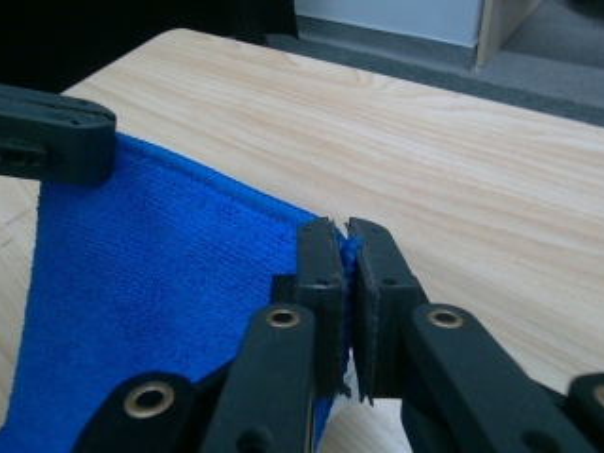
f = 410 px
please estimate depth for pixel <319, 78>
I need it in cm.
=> about 37.3 centimetres
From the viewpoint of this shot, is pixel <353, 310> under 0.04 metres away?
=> no
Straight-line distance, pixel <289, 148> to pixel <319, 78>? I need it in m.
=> about 0.099 metres
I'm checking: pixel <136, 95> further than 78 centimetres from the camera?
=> no
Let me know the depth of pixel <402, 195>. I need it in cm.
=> about 26.4 centimetres
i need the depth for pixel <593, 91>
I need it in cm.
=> about 118.5 centimetres
